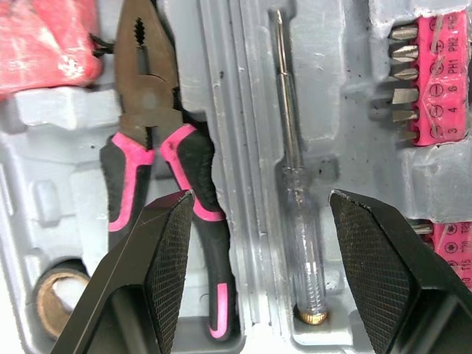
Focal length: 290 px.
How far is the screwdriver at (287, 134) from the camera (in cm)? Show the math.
Real size: about 12.7 cm
Edge pixels: (273, 26), (314, 324)
Apparent size = sqrt((314 - 273)^2 + (324 - 26)^2) = 301 px
Distance = focal length * real size / apparent size = 290 * 12.7 / 301 = 12.2 cm
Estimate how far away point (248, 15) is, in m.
0.114
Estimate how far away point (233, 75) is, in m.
0.118
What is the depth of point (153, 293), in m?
0.063
